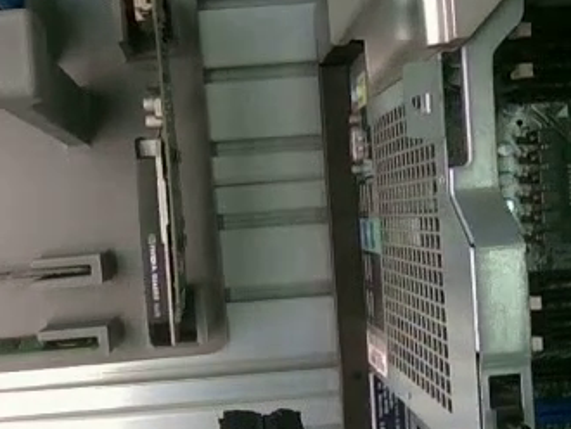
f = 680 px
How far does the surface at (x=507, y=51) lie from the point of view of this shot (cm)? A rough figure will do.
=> 36 cm.
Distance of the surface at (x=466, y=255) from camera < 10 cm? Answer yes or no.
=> No.
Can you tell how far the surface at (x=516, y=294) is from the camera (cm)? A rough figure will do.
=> 21 cm.
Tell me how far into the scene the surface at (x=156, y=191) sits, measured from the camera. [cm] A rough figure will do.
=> 28 cm.
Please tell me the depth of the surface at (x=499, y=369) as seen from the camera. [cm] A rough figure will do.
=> 21 cm.
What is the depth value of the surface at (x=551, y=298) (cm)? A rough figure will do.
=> 36 cm.
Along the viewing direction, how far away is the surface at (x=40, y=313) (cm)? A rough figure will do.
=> 35 cm.
